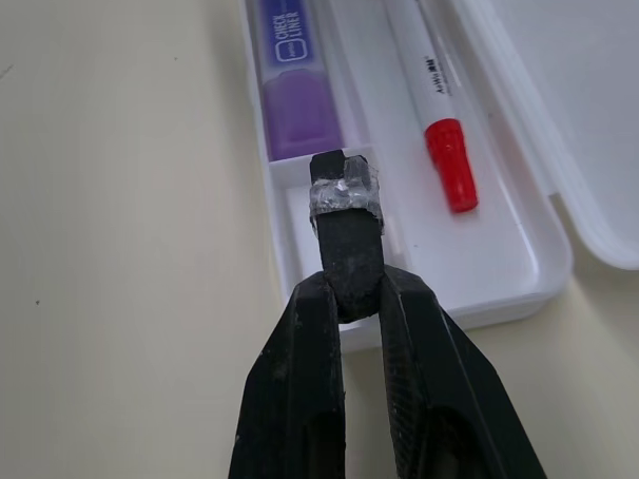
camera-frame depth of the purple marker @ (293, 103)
I'd say 15.3 cm.
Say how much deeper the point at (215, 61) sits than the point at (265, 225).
Estimated 3.5 cm.
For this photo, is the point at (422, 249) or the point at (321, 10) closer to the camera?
The point at (422, 249), I think.
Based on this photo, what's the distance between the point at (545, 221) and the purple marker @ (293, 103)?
That's roughly 9.7 cm.
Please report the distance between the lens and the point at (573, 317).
13.3 cm or so.
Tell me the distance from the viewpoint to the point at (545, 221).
Estimated at 14.2 cm.
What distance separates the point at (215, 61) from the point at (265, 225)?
Just about 8.7 cm.
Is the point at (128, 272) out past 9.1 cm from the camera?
yes
